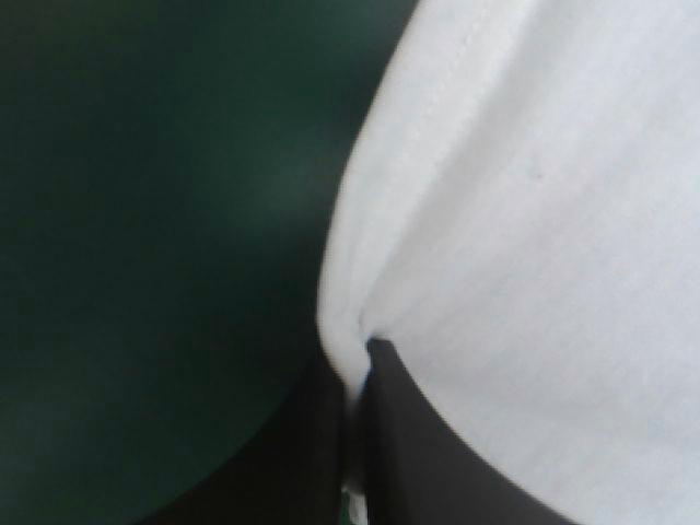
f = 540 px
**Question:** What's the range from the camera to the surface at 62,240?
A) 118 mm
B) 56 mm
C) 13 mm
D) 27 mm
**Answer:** A

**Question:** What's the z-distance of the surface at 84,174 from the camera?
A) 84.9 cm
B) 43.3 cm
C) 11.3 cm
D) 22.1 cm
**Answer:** C

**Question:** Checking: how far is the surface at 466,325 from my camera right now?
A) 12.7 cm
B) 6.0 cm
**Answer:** A

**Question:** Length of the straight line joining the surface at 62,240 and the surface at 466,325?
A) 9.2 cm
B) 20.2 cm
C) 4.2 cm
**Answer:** A

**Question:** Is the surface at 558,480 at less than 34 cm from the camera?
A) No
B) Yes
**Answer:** B

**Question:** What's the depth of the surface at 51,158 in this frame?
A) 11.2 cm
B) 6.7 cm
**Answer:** A

